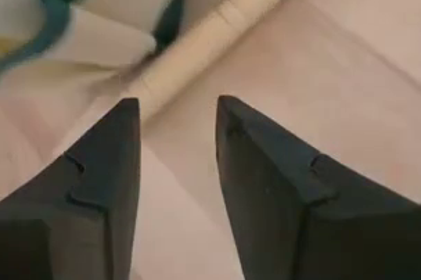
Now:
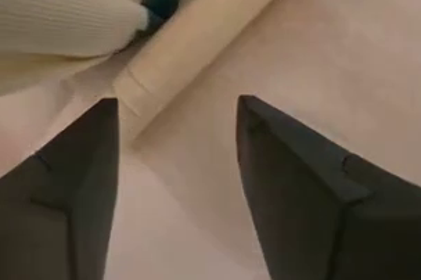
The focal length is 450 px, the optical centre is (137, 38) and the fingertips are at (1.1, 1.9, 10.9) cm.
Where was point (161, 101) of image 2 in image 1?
[161, 100]
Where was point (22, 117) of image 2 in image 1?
[60, 110]
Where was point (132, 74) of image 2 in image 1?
[144, 83]
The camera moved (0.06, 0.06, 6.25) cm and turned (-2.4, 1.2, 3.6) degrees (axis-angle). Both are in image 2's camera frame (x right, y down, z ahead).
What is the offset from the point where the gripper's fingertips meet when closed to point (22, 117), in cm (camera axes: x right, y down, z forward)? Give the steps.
In image 1: (60, 110)
Lens distortion: small
Corrected for the turn = (60, 110) rotated by (2.4, -1.2, -3.6) degrees = (55, 96)
Shift in x = 55 - 22 = 33 px
Pixels from centre = 55 - 137 = -82 px
Depth = (focal length * move right - pixels from centre * move ahead) / shift = (450 * 0.06 - (-82) * 6.25) / 33 = (27 - (-512.5)) / 33 = 539.5 / 33 = 16.3 cm
Right of the camera = (x - centre x) * depth / focal length = (22 - 137) * 16.3 / 450 = -4.2 cm
Down from the camera = (y - centre y) * depth / focal length = (117 - 38) * 16.3 / 450 = 2.9 cm
From the fingertips = (right, down, depth) - fingertips = (-4.2, 2.9, 16.3) - (1.1, 1.9, 10.9) = (-5.3, 1.0, 5.4) cm
Between the fingers? no
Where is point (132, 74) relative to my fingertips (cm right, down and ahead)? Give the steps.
In image 1: (144, 83)
Lens distortion: small, but the parallax is too slight for a reliable depth
Depth: about 12.7 cm
Right of the camera = (x - centre x) * depth / focal length = (132 - 137) * 12.7 / 450 = -0.1 cm
Down from the camera = (y - centre y) * depth / focal length = (74 - 38) * 12.7 / 450 = 1.0 cm
From the fingertips = (right, down, depth) - fingertips = (-0.1, 1.0, 12.7) - (1.1, 1.9, 10.9) = (-1.2, -0.9, 1.8) cm
Between the fingers? no
